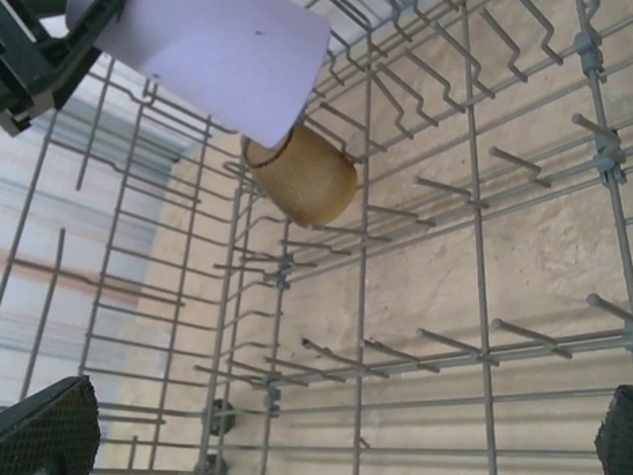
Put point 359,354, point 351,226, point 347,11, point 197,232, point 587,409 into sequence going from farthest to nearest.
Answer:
1. point 197,232
2. point 347,11
3. point 351,226
4. point 359,354
5. point 587,409

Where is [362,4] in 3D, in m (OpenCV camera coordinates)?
(0.053, -0.266, 0.599)

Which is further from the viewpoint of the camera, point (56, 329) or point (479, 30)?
point (56, 329)

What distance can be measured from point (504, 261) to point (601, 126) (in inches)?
4.38

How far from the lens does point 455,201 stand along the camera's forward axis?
41.5 cm

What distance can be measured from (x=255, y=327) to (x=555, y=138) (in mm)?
360

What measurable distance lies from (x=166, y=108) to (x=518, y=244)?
64.9cm

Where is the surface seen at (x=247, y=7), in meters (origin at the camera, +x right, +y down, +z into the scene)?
(-0.037, -0.124, 0.286)

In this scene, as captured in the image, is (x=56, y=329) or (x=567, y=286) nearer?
(x=567, y=286)

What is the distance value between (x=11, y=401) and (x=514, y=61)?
0.790m

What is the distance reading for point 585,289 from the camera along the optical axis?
0.314m

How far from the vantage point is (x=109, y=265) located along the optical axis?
2.945ft

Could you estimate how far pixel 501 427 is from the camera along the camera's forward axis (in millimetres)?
329

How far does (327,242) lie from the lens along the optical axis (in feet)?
1.701

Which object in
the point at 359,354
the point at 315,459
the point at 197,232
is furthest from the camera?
the point at 197,232

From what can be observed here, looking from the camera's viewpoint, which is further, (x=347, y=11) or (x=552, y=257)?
(x=347, y=11)

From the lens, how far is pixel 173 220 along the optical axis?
0.875m

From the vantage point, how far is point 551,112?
37.1 centimetres

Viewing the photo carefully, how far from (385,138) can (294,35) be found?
230 mm

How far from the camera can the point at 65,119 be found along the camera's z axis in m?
0.878

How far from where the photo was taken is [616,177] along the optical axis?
0.281 meters

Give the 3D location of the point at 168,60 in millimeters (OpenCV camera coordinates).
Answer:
(-78, -94, 284)

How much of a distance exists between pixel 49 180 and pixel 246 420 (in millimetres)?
557
